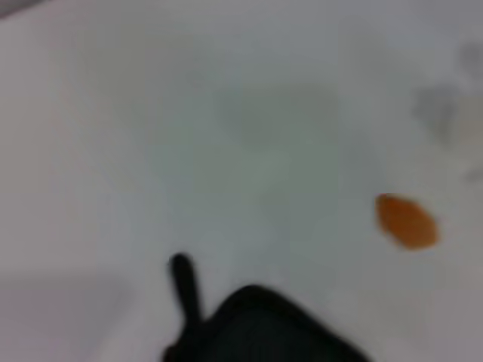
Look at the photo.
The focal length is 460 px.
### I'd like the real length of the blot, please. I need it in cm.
Approximately 5.8 centimeters

